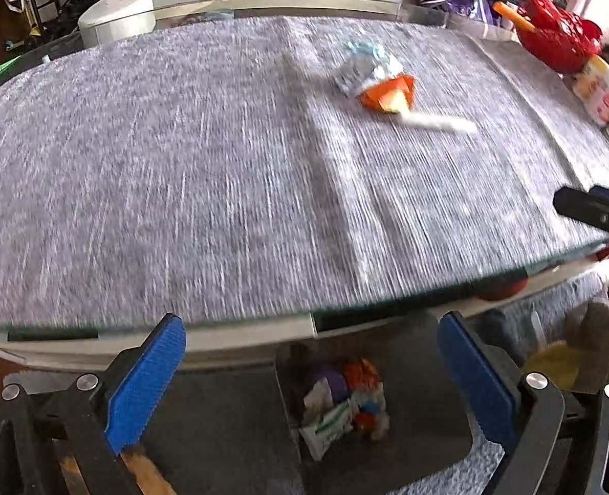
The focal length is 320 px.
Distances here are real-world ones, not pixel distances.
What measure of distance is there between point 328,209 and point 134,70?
0.284 meters

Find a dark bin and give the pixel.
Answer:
(395,471)

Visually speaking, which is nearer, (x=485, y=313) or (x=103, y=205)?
(x=103, y=205)

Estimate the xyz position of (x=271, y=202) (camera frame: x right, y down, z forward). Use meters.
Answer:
(-0.022, -0.030, 0.210)

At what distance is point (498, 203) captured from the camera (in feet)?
0.745

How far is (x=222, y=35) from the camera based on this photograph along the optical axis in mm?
321

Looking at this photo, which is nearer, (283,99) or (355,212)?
(355,212)

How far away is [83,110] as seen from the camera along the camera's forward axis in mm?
248

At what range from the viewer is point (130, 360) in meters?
0.079

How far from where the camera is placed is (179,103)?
25.4 centimetres

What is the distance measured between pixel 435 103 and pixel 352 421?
468mm

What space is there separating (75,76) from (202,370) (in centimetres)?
48.8

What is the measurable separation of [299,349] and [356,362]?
0.591ft

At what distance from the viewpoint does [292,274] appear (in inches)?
7.38

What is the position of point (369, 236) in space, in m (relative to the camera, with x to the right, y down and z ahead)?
(0.042, -0.007, 0.202)

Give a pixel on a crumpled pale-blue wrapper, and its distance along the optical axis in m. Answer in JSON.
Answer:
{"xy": [367, 64], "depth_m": 0.240}

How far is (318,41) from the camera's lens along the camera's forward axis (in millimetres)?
323

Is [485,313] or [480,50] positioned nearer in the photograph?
[480,50]

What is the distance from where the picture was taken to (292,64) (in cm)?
29.0

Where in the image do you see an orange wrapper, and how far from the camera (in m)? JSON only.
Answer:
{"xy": [390, 95], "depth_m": 0.245}

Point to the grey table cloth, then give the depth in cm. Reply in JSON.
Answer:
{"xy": [160, 164], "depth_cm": 21.9}
